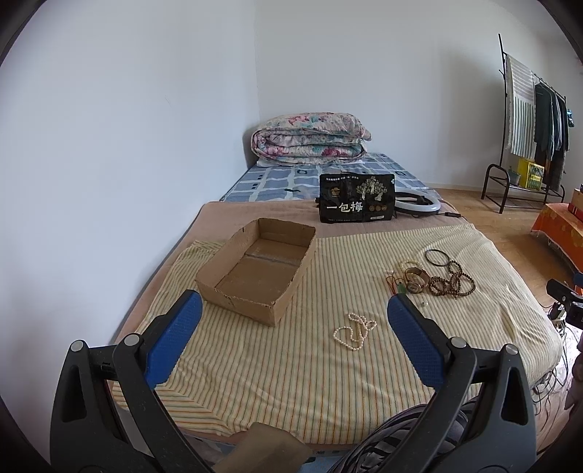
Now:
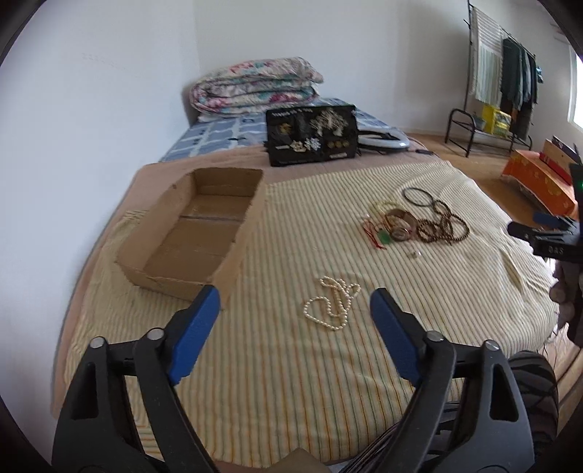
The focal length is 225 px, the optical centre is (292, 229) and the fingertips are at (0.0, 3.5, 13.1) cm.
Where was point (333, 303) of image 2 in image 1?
[355, 332]
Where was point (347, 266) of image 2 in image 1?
[369, 307]
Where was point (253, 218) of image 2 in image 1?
[305, 265]
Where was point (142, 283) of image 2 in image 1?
[212, 299]
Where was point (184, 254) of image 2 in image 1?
[248, 284]
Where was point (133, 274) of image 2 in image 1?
[210, 292]
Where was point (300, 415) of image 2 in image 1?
[318, 404]
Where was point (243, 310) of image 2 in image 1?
[289, 329]
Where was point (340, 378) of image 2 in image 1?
[351, 383]
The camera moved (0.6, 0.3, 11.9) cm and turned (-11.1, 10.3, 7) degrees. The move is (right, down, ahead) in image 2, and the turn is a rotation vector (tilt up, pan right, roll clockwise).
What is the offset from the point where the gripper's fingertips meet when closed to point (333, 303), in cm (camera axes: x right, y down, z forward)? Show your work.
In image 1: (355, 332)
Lens distortion: too large to triangulate
Depth: about 26.5 cm
Right of the camera: about 5.1 cm
Down from the camera: about 9.2 cm
From the fingertips = (right, down, depth) - fingertips = (5.1, 9.2, 26.5) - (0.0, 3.5, 13.1) = (5.1, 5.7, 13.4) cm
Between the fingers? no
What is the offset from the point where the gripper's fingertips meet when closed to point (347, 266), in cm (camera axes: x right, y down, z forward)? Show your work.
In image 1: (369, 307)
Lens distortion: too large to triangulate
Depth: about 30.6 cm
Right of the camera: about 7.7 cm
Down from the camera: about 5.2 cm
From the fingertips = (right, down, depth) - fingertips = (7.7, 5.2, 30.6) - (0.0, 3.5, 13.1) = (7.7, 1.7, 17.5) cm
Between the fingers? no
